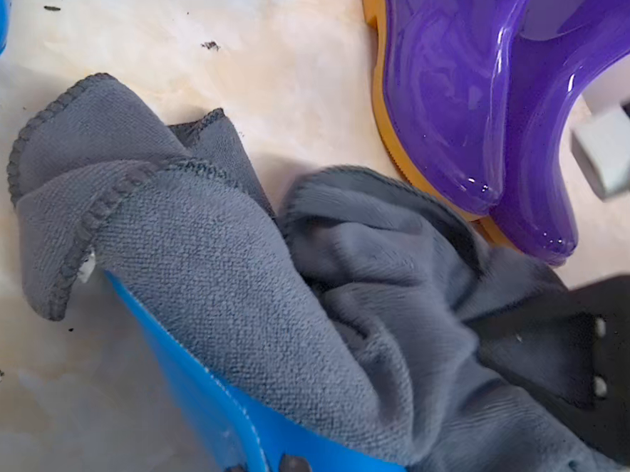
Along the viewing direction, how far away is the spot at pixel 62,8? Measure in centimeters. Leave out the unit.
22.4
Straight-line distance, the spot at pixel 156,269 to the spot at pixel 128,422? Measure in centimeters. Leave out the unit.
8.2
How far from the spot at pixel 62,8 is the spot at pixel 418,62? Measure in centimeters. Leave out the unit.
23.4
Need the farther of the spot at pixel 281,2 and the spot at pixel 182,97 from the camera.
spot at pixel 281,2
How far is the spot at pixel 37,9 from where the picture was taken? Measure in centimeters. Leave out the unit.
21.6
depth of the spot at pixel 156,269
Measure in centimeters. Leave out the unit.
12.2
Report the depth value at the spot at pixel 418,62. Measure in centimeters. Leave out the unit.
34.8
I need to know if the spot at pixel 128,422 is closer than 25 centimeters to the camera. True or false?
True.
